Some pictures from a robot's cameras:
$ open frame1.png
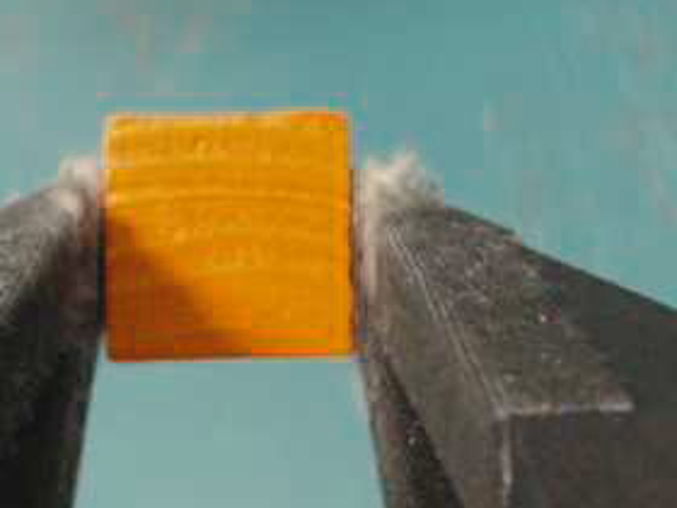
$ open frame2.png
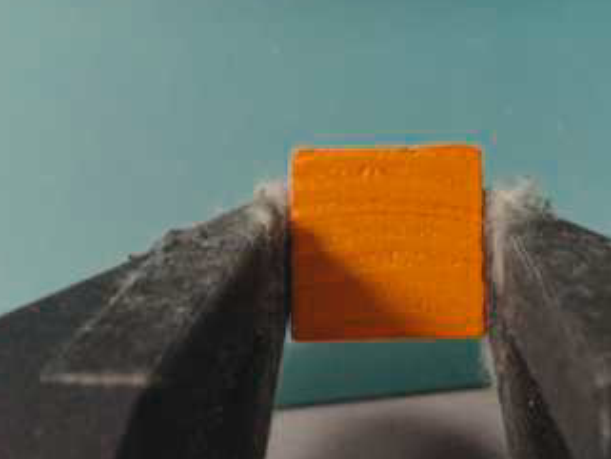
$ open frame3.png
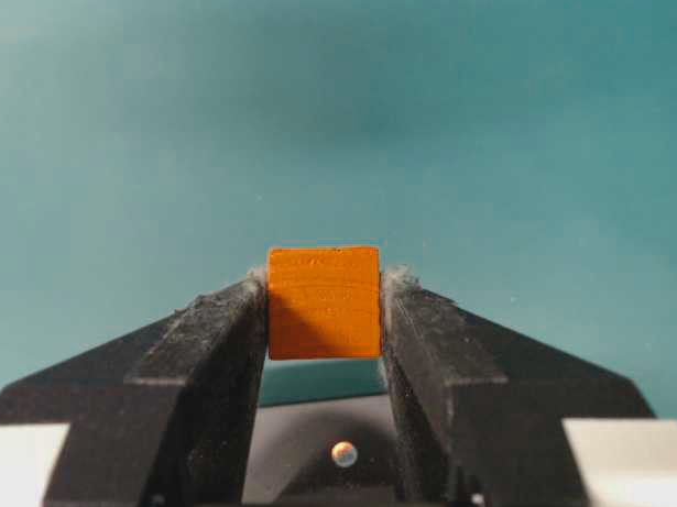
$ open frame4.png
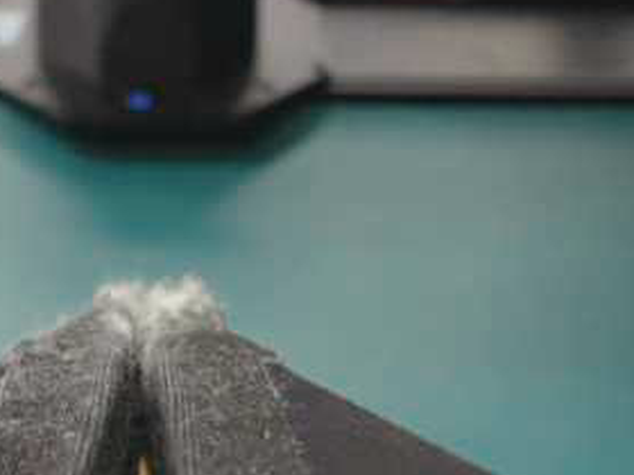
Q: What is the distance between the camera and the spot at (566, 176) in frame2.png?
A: ~12.9 in
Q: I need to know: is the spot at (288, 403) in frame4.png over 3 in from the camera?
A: yes
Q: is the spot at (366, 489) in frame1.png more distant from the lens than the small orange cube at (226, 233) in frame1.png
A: yes
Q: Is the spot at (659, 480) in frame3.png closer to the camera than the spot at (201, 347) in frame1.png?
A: yes
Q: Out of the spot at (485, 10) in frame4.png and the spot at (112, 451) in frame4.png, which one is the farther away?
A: the spot at (485, 10) in frame4.png
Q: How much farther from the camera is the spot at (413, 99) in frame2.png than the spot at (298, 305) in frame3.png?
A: 7.5 in
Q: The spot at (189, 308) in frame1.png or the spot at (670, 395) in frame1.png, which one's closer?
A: the spot at (670, 395) in frame1.png
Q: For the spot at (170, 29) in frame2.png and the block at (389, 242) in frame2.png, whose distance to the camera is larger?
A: the spot at (170, 29) in frame2.png
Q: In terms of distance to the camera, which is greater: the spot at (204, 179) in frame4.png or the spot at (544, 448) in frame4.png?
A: the spot at (204, 179) in frame4.png
